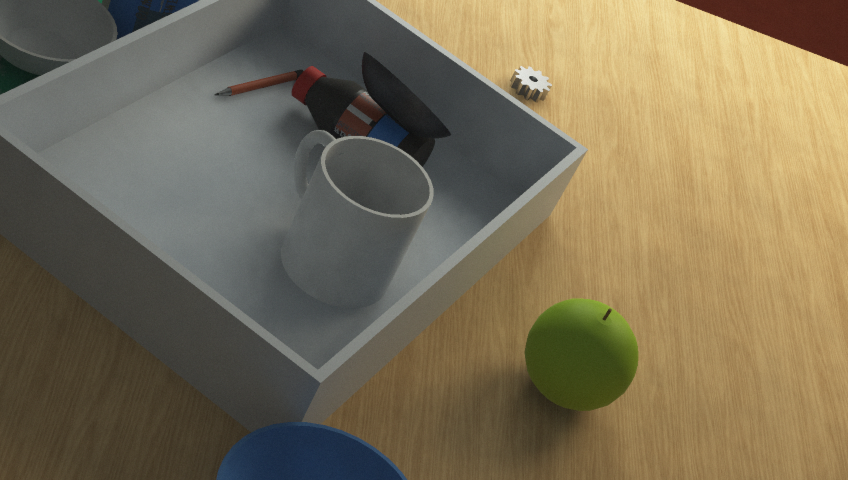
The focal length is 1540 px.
Estimate how far the pen seen at x=261, y=83 lies from the bottle seen at x=354, y=113 in the physical scene. I need it in centimeters.

They're about 9.4 centimetres apart.

Is the bowl seen at x=400, y=101 less than 67 centimetres away from where the picture was taken?

Nope.

Let me know the depth of the bottle seen at x=354, y=113. I need it in centimeters.

About 122.5 centimetres.

I want to know how far the pen seen at x=261, y=83 is from the camera. I need it in centimeters.

Estimated at 126.9 centimetres.

Can you measure the gear seen at x=530, y=84 to the bowl seen at x=400, y=101 in centimeters?

~28.8 centimetres

Tell me the depth offset from pixel x=337, y=231 to pixel x=673, y=229. I need it in centimeters.

Pixel x=673, y=229 is 28.3 centimetres farther back.

please estimate depth for the gear seen at x=530, y=84
I need it in centimeters.

About 142.1 centimetres from the camera.

How much farther into the scene does pixel x=249, y=233 lie than pixel x=294, y=407 in centimeters?

Depth difference is 16.7 centimetres.

